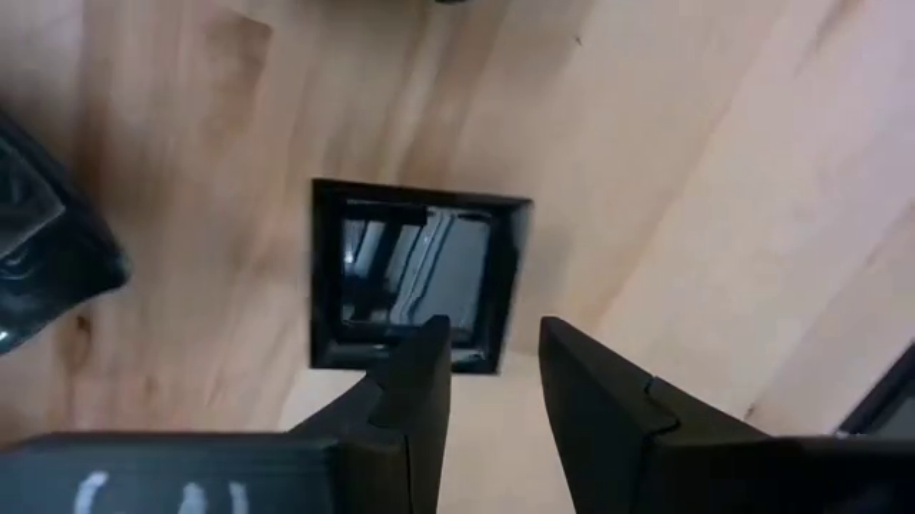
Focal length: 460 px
[INFO] lateral move to align with the square plate at (415, 271): left 1 inch
